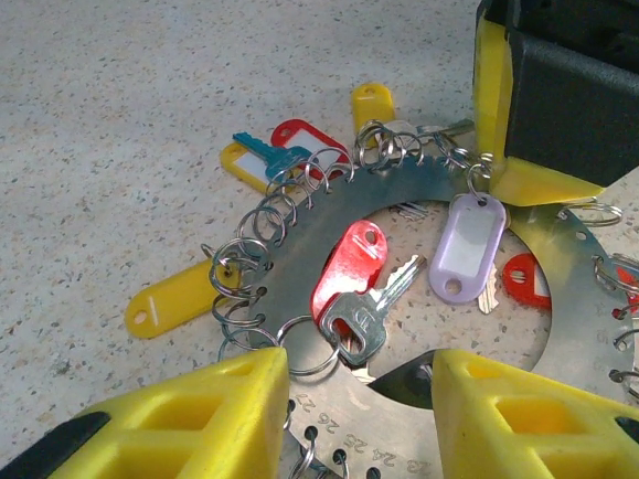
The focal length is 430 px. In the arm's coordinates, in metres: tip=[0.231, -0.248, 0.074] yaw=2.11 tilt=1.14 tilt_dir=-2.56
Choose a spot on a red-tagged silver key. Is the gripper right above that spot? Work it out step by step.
Red-tagged silver key: pixel (369, 317)
Going straight down, the gripper lands at: (375, 428)
Error right in the picture ≈ -0.002 m
Error up in the picture ≈ 0.037 m
Picture right, in the arm's axes = (cos(yaw), sin(yaw)) = (cos(2.11), sin(2.11)) = (-0.513, 0.858)
Picture up, in the arm's axes = (-sin(yaw), cos(yaw)) = (-0.858, -0.513)
Move = error right * picture right + error up * picture up = -0.002 * (-0.513, 0.858) + 0.037 * (-0.858, -0.513) = (-0.031, -0.021) m
Goal = tip + move = (0.231, -0.248) + (-0.031, -0.021) = (0.200, -0.269) m
Distance to move = sqrt((-0.031)^2 + (-0.021)^2) = 0.037 m
Lined up (within 0.02 m)? 0.037 >= 0.02, so no
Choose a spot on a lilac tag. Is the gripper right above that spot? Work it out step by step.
Lilac tag: pixel (468, 246)
Going straight down, the gripper lands at: (375, 428)
Error right in the picture ≈ 0.038 m
Error up in the picture ≈ 0.066 m
Picture right, in the arm's axes = (cos(yaw), sin(yaw)) = (cos(2.11), sin(2.11)) = (-0.513, 0.858)
Picture up, in the arm's axes = (-sin(yaw), cos(yaw)) = (-0.858, -0.513)
Move = error right * picture right + error up * picture up = 0.038 * (-0.513, 0.858) + 0.066 * (-0.858, -0.513) = (-0.076, -0.001) m
Goal = tip + move = (0.231, -0.248) + (-0.076, -0.001) = (0.155, -0.249) m
Distance to move = sqrt((-0.076)^2 + (-0.001)^2) = 0.076 m
Lined up (within 0.02 m)? 0.076 >= 0.02, so no
